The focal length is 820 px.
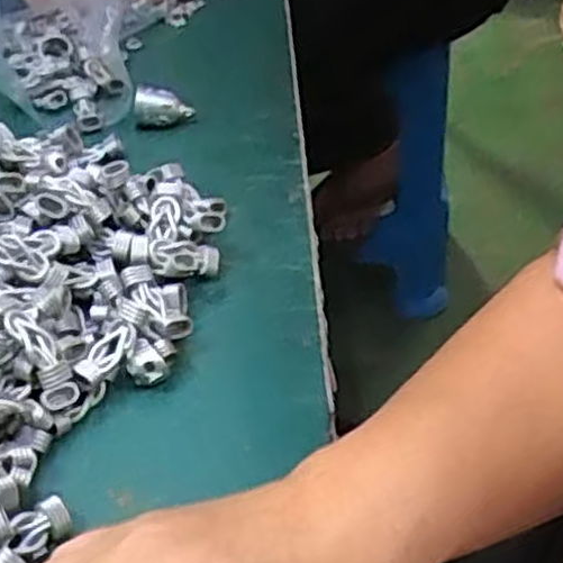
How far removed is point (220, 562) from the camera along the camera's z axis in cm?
21.4

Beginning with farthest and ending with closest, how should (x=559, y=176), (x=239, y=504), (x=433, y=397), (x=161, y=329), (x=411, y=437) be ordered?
(x=559, y=176) > (x=161, y=329) > (x=433, y=397) > (x=411, y=437) > (x=239, y=504)

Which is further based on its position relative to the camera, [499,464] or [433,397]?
[433,397]

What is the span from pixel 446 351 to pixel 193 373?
4.35 inches

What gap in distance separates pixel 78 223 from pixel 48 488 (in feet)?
0.463

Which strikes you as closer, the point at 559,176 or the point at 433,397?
the point at 433,397

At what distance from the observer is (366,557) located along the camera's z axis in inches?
9.24

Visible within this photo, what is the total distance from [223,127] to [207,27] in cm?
15.4

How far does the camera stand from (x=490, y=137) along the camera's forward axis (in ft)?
6.010

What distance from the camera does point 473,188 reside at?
1746mm

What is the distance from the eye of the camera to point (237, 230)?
0.450 metres

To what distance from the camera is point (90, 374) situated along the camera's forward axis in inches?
13.76

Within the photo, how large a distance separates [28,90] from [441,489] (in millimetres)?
421

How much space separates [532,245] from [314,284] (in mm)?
1374

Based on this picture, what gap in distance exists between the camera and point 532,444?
0.952 ft

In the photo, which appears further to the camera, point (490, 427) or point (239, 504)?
point (490, 427)

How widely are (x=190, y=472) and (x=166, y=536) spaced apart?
108 mm

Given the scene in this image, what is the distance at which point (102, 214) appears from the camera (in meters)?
0.413

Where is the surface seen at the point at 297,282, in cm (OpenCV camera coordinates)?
(0.7, 0.2, 42.1)

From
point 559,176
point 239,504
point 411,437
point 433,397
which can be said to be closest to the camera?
point 239,504

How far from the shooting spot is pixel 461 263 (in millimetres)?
1492

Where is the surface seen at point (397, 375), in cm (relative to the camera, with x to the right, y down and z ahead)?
(19.1, 16.2, 140.1)

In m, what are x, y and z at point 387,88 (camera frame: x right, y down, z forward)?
(0.136, -0.252, 1.160)
